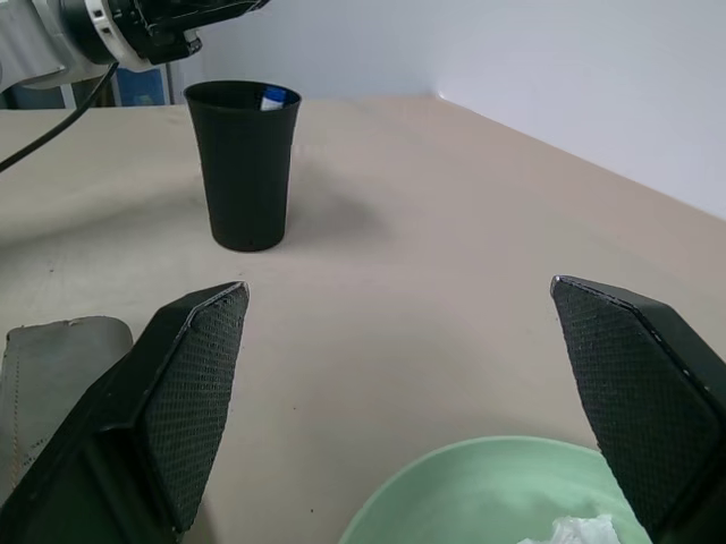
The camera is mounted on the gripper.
Given the point at (610, 447) and the point at (28, 442), the farther one from the lens is the point at (28, 442).
A straight line from the point at (176, 261) to the point at (370, 397) would be 18 centimetres long.
The actual distance between the point at (202, 465) and the point at (28, 280) is close to 29 centimetres.
The scene depth at the point at (28, 280) is 29 centimetres.
